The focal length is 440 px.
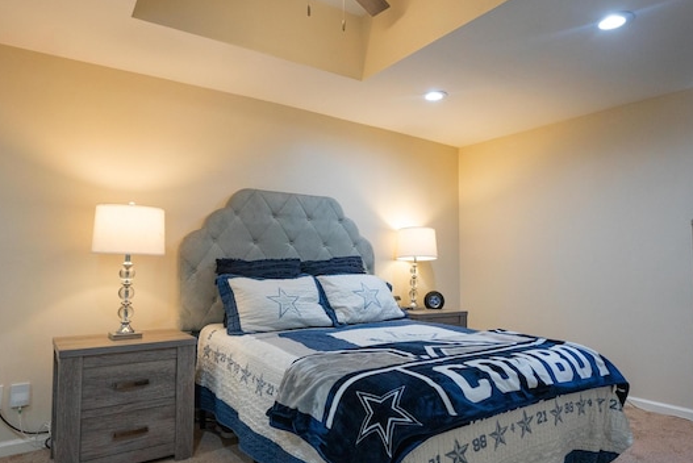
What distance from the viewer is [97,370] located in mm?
2188

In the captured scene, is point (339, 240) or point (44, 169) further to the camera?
point (339, 240)

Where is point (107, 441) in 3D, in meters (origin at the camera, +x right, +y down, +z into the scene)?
(-1.18, 1.03, 2.18)

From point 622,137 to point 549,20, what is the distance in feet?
5.30

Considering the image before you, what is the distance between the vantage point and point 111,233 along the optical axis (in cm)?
235

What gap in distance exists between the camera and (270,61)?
2756mm

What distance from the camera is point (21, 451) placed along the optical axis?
2416 mm

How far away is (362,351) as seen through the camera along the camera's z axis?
190cm

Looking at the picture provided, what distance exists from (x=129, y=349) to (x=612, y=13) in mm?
2917

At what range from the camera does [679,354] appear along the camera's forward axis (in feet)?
9.94

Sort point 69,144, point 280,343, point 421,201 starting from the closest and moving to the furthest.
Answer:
point 280,343
point 69,144
point 421,201

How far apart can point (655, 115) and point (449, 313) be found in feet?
6.94

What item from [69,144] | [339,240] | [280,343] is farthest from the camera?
[339,240]

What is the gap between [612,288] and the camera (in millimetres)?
3392

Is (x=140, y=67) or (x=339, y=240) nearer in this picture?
(x=140, y=67)

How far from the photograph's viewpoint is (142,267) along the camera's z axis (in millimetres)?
2814

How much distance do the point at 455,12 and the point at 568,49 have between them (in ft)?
2.38

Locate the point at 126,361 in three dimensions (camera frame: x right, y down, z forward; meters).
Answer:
(-1.12, 0.66, 2.26)

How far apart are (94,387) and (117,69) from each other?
1.92 m

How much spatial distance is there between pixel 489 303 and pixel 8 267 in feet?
12.3

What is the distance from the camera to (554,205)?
3789 millimetres

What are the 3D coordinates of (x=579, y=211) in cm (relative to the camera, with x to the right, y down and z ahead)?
(191, -17, 362)
